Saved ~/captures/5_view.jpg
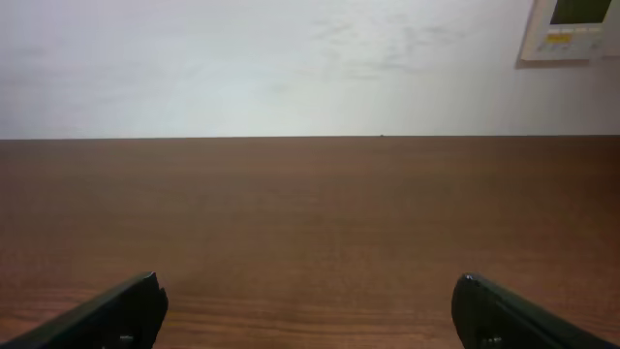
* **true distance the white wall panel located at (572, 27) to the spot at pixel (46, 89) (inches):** 37.4
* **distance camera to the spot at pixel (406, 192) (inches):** 17.7
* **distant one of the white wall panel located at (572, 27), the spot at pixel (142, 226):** white wall panel located at (572, 27)
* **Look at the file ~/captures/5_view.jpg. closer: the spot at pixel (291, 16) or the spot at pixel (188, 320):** spot at pixel (188, 320)
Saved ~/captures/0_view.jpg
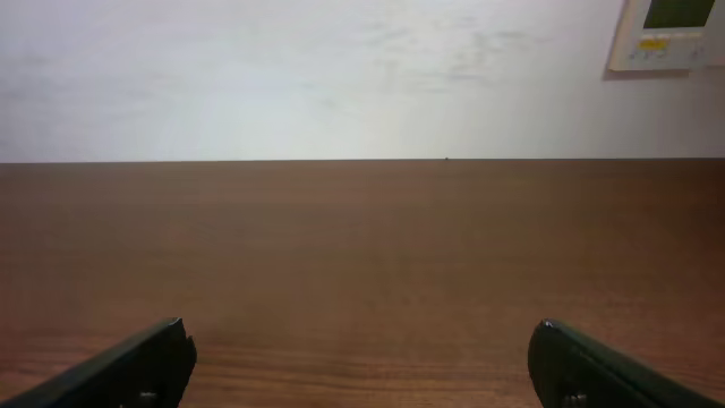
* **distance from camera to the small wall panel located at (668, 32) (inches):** 20.2
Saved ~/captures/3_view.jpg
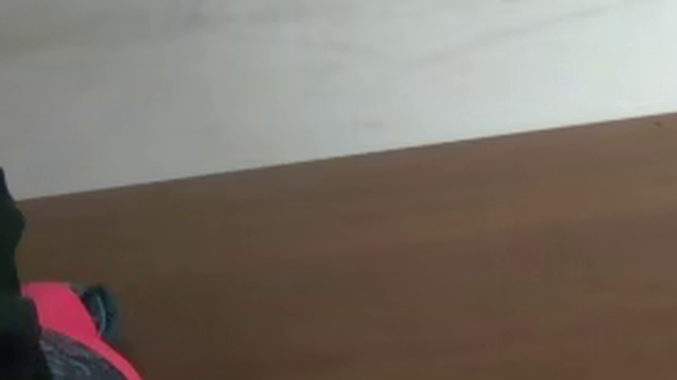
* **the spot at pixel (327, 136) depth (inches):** 24.9
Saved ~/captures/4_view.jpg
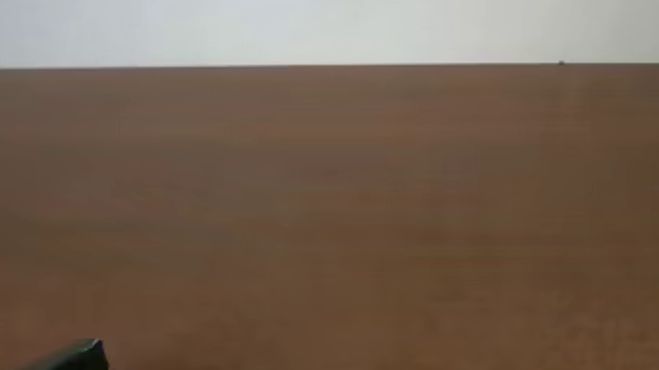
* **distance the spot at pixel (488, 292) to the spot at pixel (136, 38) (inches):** 17.9
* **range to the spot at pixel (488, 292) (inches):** 13.7
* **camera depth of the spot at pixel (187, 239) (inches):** 16.5
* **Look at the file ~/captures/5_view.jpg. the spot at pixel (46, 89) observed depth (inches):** 23.7
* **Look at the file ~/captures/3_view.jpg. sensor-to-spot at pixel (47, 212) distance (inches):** 25.3
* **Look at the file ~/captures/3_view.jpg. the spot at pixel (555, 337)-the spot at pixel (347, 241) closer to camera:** spot at pixel (555, 337)
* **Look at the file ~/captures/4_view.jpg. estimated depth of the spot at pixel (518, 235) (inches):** 15.2
